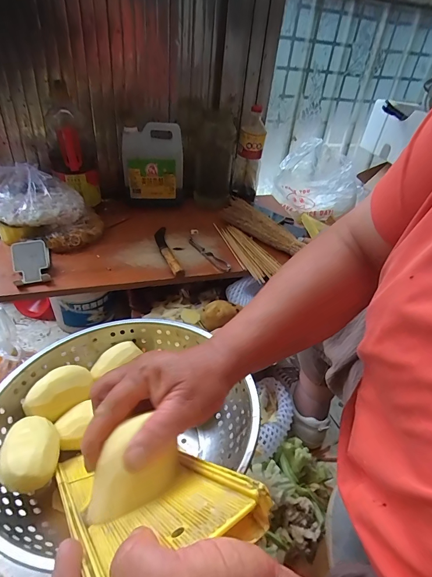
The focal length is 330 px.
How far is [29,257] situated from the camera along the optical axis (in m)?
0.686

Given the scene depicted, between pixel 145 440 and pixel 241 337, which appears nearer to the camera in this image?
pixel 145 440

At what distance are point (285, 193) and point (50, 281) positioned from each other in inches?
32.35

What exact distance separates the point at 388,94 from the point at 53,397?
1.361 metres

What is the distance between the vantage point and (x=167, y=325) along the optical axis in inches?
21.76

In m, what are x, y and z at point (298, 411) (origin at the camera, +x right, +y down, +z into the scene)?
(0.177, 0.261, 0.709)

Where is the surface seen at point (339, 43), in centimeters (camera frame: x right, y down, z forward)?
(37.4, -74.4, 101.1)

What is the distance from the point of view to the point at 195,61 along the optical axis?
0.940 metres

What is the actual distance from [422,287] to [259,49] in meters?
0.974

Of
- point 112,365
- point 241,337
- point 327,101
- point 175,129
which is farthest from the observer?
point 327,101

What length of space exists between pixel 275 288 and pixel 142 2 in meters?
0.902

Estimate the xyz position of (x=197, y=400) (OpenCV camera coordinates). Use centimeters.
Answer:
(-1.4, 8.8, 26.3)

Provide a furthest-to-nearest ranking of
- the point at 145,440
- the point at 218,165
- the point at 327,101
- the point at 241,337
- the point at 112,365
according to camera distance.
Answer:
the point at 327,101
the point at 218,165
the point at 112,365
the point at 241,337
the point at 145,440

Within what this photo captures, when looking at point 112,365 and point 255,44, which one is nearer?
point 112,365

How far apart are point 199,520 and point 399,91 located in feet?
4.718

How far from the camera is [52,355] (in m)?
0.500

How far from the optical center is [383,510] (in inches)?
9.15

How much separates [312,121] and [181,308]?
82.1 centimetres

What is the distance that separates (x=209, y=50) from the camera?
91.9 centimetres

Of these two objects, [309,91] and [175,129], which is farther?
[309,91]

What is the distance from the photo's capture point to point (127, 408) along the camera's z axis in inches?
10.40

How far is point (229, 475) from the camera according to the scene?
219 millimetres

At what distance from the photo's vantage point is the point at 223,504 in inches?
7.70
